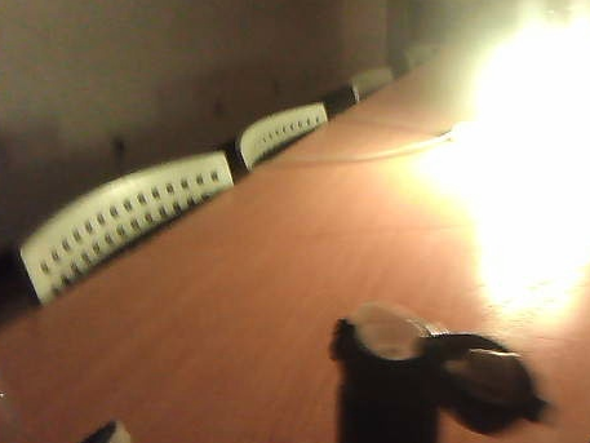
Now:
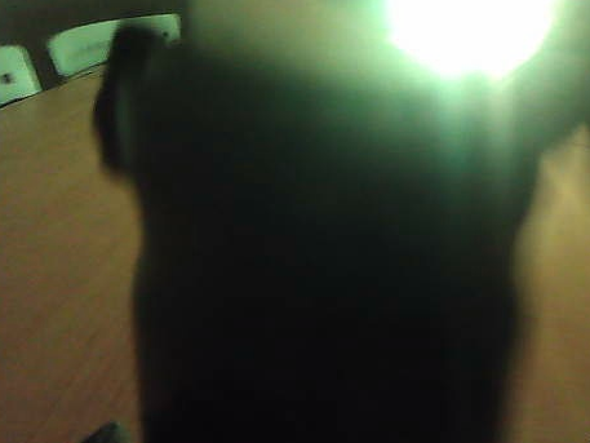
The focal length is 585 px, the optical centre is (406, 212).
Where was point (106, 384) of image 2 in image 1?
[310, 391]
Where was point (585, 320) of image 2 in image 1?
[587, 380]
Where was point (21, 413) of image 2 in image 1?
[272, 403]
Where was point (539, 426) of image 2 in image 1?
[535, 440]
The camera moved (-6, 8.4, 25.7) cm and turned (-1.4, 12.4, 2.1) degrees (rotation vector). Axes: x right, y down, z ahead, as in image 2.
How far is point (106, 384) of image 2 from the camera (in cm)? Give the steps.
Match in image 1: (310, 391)
Lens distortion: small
With the camera's turn undone = (310, 391) rotated by (1.4, -12.4, -2.1) degrees = (181, 392)
Disparity in x = 181 - 106 = 75 px
Pixels from centre = 181 - 406 = -225 px
Depth = (focal length · move right - pixels from centre · move ahead) / disparity = (585 · (-6) - (-225) · 25.7) / 75 = (-3510 - (-5782.5)) / 75 = 2272.5 / 75 = 30.3 cm
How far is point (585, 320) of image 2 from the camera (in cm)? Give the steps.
Match in image 1: (587, 380)
Lens distortion: small
With the camera's turn undone = (587, 380) rotated by (1.4, -12.4, -2.1) degrees = (460, 354)
Disparity in x = 460 - 585 = -125 px
Pixels from centre = 460 - 406 = 54 px
Depth = (focal length · move right - pixels from centre · move ahead) / disparity = (585 · (-6) - 54 · 25.7) / (-125) = (-3510 - 1387.8) / (-125) = -4897.8 / (-125) = 39.2 cm
